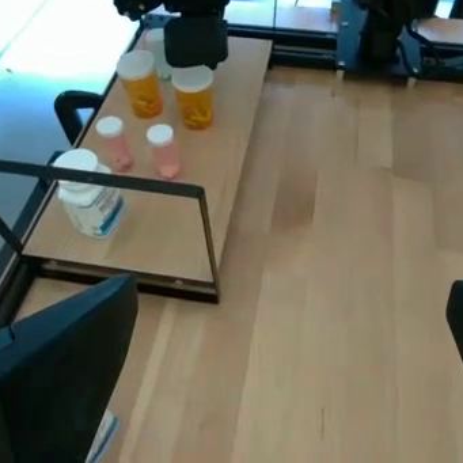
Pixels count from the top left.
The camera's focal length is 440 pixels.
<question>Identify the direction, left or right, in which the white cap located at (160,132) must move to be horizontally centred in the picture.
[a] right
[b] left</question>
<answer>a</answer>
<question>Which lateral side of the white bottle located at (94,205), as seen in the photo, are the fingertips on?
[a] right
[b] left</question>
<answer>a</answer>
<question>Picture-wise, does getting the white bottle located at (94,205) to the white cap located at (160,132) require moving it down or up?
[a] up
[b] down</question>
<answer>a</answer>
